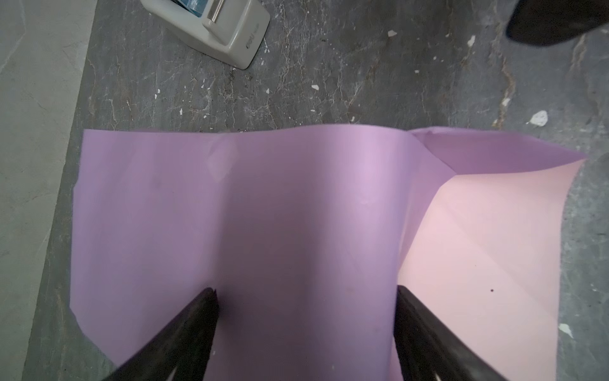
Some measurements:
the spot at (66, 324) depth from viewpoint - 30.3 cm
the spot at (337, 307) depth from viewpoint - 6.8 cm
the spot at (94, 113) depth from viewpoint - 31.7 cm
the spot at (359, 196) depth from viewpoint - 6.9 cm
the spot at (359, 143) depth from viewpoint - 6.9 cm
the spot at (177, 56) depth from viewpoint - 24.5 cm
